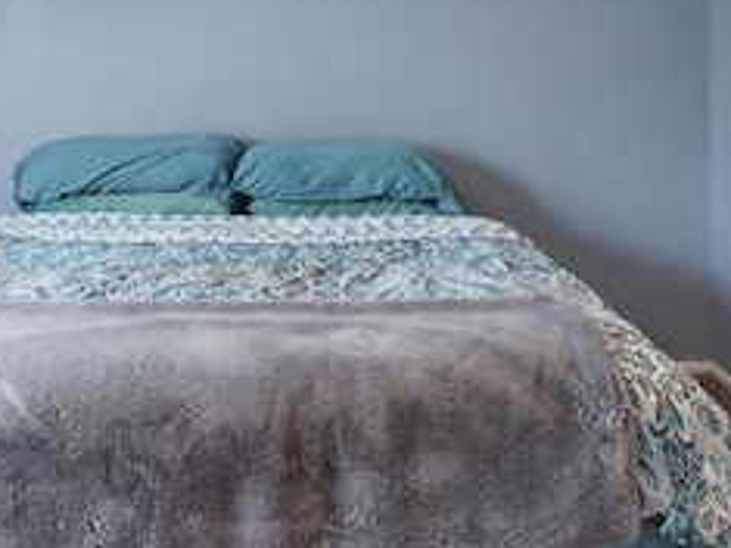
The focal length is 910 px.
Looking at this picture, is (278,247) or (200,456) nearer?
(200,456)

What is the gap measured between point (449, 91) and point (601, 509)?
2113 millimetres

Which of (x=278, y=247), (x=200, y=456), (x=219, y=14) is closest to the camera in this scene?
(x=200, y=456)

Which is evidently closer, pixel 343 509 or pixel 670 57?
pixel 343 509

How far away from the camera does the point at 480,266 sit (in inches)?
98.4

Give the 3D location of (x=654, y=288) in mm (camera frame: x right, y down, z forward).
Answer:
(1074, 21, 3796)

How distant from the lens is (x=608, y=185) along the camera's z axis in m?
3.69

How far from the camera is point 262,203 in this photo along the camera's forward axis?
3121mm

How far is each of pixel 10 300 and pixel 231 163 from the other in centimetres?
131

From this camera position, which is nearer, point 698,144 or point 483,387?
point 483,387

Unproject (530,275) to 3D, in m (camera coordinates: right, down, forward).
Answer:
(0.39, -0.01, 2.42)

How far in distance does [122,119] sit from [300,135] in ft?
2.26

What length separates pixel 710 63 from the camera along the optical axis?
3.66 meters

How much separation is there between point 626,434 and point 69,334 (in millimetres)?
1018

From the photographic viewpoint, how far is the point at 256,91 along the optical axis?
3.42 meters

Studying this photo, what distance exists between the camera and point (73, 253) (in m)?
2.48

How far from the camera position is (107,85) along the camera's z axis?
3.32m

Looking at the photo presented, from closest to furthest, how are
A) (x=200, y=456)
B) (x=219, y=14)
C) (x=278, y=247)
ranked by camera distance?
1. (x=200, y=456)
2. (x=278, y=247)
3. (x=219, y=14)

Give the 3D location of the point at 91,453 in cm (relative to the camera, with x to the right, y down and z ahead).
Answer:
(-48, 30, 158)

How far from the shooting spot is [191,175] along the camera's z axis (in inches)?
121

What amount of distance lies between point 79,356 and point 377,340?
564 mm

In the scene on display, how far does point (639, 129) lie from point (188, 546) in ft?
8.70

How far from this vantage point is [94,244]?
2.59 meters
